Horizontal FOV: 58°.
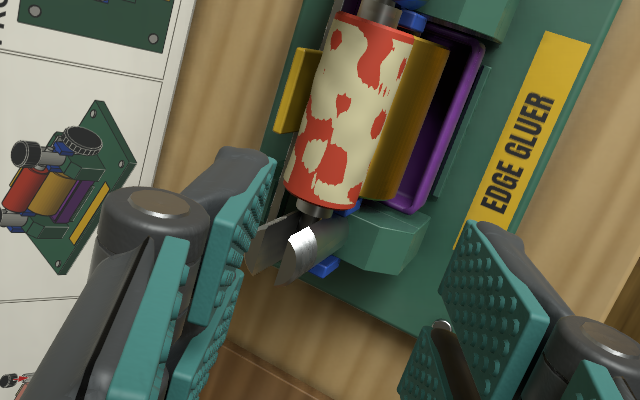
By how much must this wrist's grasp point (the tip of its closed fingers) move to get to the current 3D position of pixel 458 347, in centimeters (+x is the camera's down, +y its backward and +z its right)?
(1.0, -1.0, 2.9)

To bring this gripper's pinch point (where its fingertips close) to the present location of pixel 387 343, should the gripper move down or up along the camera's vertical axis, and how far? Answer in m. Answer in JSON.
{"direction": "down", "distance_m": 0.049}

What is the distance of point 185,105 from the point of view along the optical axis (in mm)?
318

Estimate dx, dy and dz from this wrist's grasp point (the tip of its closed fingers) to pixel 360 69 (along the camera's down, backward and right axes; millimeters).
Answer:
(-67, -58, 9)

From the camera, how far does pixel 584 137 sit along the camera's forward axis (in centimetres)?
24.3

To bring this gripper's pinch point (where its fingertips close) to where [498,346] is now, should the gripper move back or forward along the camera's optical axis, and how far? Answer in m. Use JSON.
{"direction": "back", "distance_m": 0.027}

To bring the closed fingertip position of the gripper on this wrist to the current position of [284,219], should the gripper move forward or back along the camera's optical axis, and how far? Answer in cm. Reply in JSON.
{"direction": "forward", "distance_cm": 7.7}

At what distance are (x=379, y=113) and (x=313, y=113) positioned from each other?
0.022m

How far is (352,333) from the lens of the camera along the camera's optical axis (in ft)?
0.992

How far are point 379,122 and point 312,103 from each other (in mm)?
24

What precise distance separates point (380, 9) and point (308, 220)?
0.078 m

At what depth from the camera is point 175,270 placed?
71 mm

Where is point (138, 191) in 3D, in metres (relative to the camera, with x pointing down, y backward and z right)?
(-0.001, -0.087, -0.028)

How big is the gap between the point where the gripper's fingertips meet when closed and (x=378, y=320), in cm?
17.5

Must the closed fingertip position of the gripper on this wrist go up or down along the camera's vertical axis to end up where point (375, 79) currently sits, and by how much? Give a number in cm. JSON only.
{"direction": "up", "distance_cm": 6.4}

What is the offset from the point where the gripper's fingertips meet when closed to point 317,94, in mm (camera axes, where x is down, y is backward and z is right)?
(-61, -66, -5)

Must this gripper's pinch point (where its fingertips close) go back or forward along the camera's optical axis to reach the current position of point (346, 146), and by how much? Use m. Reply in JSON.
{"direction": "forward", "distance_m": 0.066}

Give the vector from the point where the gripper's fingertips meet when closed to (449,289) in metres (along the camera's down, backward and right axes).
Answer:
(-0.004, -0.008, 0.026)

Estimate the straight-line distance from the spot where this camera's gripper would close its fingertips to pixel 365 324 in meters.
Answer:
0.178

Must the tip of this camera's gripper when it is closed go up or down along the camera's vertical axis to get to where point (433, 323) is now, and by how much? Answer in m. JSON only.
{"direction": "down", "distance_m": 0.033}
